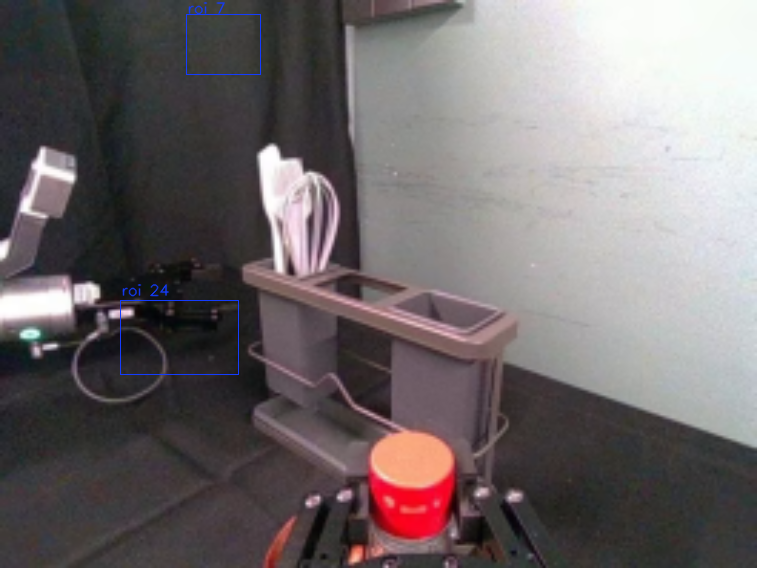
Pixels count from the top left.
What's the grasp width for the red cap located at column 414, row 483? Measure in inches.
about 1 inch
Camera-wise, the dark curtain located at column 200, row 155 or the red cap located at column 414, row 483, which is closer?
the red cap
